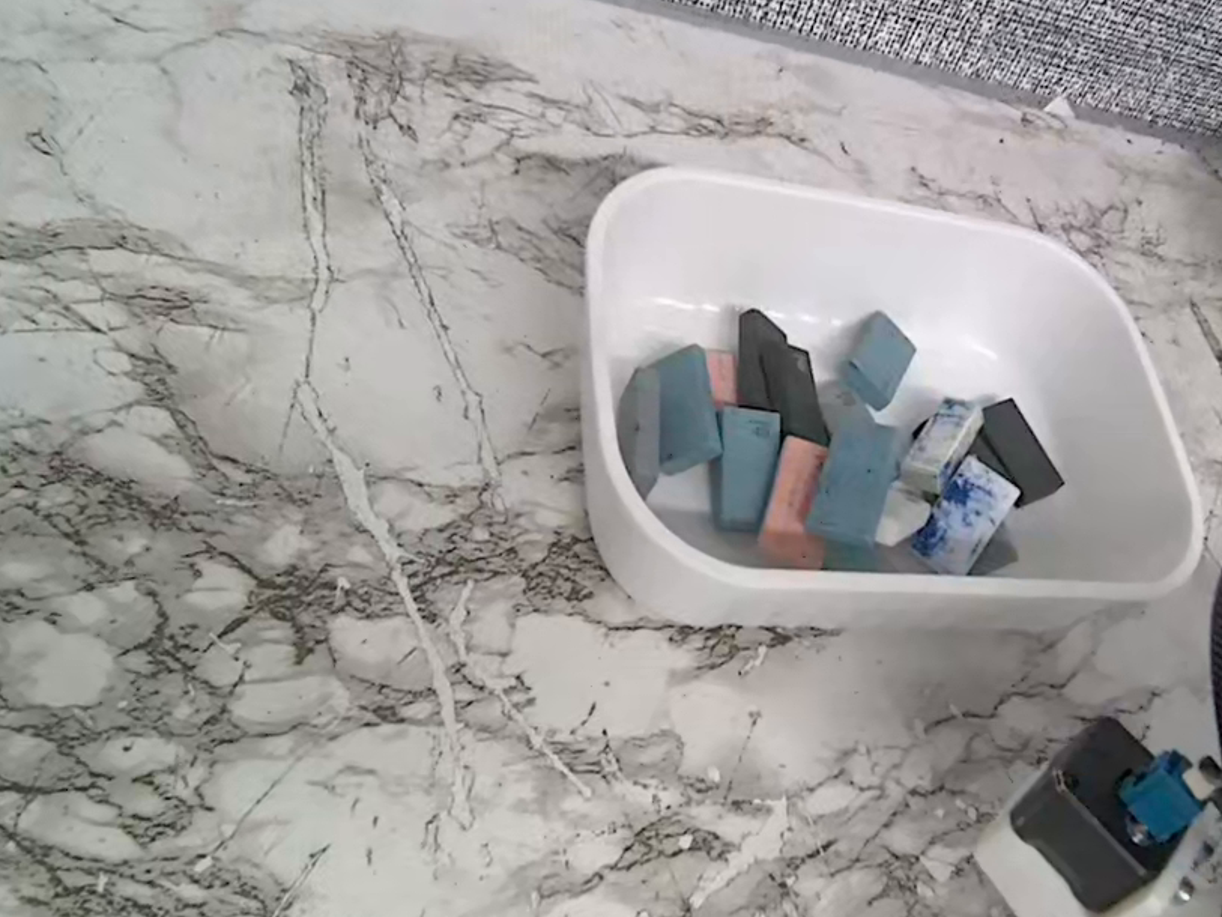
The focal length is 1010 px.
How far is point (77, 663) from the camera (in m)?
0.290
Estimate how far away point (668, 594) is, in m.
0.328
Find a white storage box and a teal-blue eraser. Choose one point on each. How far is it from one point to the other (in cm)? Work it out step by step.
White storage box: pixel (699, 248), depth ≈ 40.7 cm
Teal-blue eraser: pixel (680, 373), depth ≈ 38.8 cm
Offset across the image ≈ 4.9 cm
Depth offset = 40.7 - 38.8 = 1.9 cm
Total distance = √(offset across the image² + depth offset²) = √(4.9² + 1.9²) = 5.3 cm
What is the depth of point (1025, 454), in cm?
44.3
